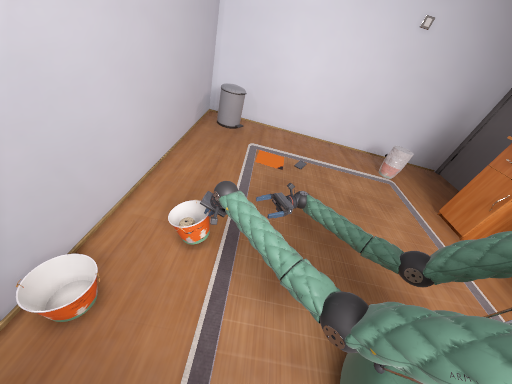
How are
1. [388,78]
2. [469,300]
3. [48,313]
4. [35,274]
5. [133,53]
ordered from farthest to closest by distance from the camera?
1. [388,78]
2. [469,300]
3. [133,53]
4. [35,274]
5. [48,313]

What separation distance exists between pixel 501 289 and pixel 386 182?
3.446 feet

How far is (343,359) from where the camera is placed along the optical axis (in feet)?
2.437

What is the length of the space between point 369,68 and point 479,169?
1551 mm

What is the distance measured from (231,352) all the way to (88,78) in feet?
3.384

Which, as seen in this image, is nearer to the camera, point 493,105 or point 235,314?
point 235,314

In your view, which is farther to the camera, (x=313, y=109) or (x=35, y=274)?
(x=313, y=109)

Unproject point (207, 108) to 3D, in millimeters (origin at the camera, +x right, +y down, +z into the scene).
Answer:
(-544, -937, 2308)

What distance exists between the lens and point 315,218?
3.050 feet

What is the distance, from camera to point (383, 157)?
2.546 metres

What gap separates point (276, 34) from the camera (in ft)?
6.329

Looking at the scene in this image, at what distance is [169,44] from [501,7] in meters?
2.657

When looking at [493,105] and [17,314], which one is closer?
[17,314]

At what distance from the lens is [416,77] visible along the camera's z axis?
6.669 feet

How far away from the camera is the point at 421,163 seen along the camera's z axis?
2.561 metres

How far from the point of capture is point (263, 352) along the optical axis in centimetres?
70.2

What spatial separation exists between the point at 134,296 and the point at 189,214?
39.6 cm

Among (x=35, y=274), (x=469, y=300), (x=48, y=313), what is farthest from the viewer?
(x=469, y=300)

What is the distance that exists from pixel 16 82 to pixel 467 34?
2.991 m

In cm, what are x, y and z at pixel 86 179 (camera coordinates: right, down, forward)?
(-65.2, -4.8, 79.1)

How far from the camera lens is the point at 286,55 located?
2.020 m

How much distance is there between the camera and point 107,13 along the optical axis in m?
0.701

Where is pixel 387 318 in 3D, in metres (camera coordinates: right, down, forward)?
(0.229, 0.220, 0.358)
